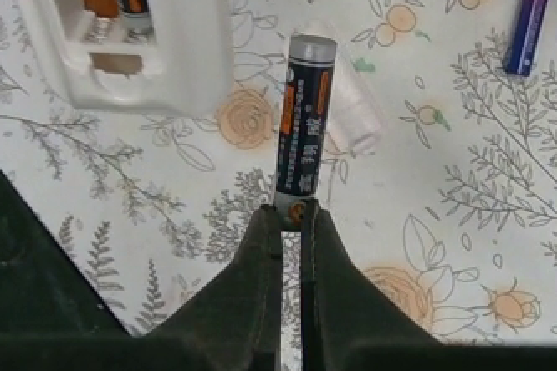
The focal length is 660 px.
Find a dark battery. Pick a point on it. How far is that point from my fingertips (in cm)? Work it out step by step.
Where the fingertips would meet: pixel (295, 224), depth ≈ 14.9 cm
Dark battery: pixel (310, 69), depth ≈ 13.3 cm
Forward = object depth - fingertip depth = 13.3 - 14.9 = -1.6 cm
Right of the fingertips ≈ 0.3 cm
Down from the fingertips ≈ -3.3 cm
Distance = √(forward² + right² + down²) = √((-1.6)² + 0.3² + (-3.3)²) = 3.7 cm
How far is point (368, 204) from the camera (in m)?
0.292
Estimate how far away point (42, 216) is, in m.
0.326
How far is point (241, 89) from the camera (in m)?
0.300
